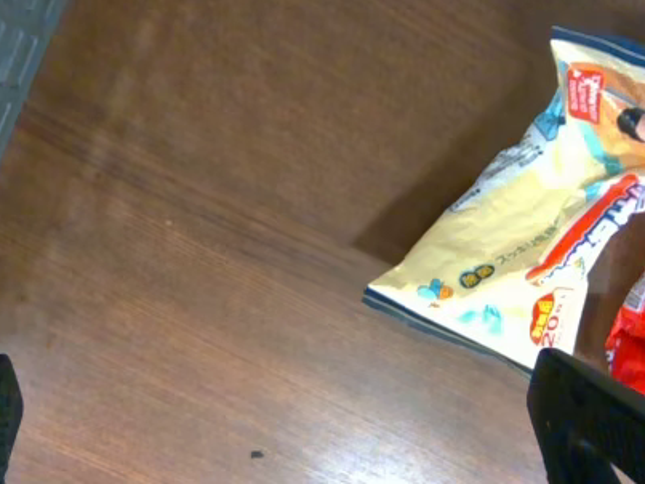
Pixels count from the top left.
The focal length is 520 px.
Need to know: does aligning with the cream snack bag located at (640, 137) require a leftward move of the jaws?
no
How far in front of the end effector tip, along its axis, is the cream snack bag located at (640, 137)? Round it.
15 cm
